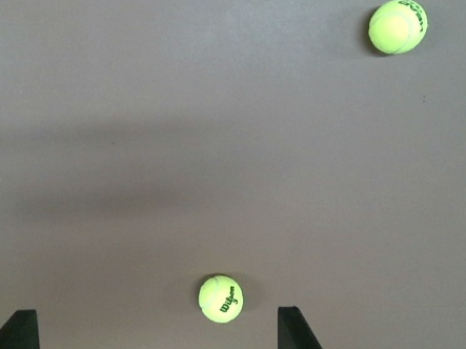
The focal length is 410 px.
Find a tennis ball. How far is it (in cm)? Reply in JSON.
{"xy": [399, 24], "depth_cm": 49.4}
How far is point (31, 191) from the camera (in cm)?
63.4
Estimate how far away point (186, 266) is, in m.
0.654
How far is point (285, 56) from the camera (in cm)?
56.4
